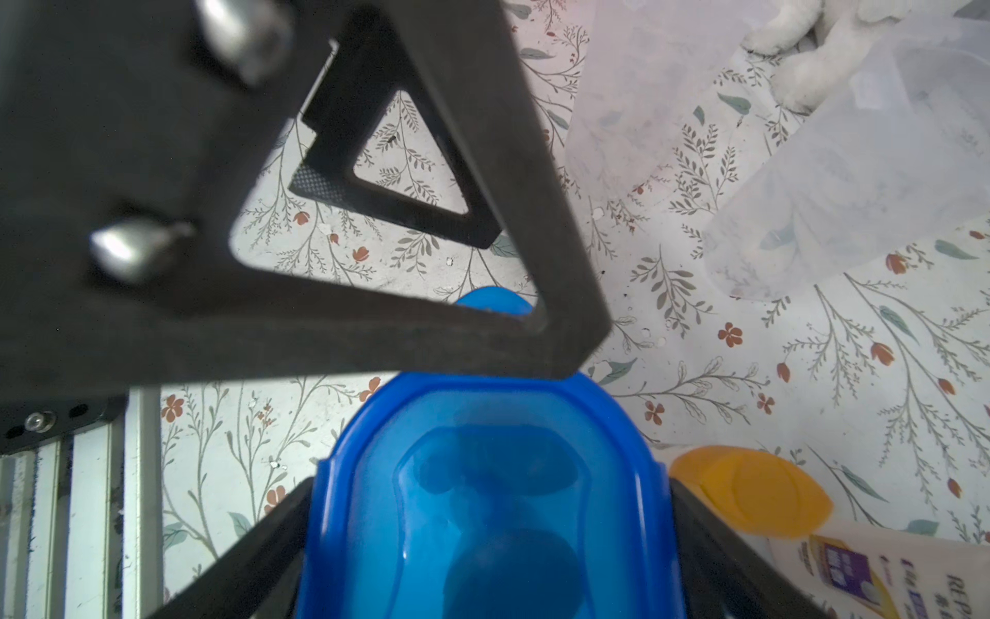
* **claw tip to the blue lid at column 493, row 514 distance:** 22 mm
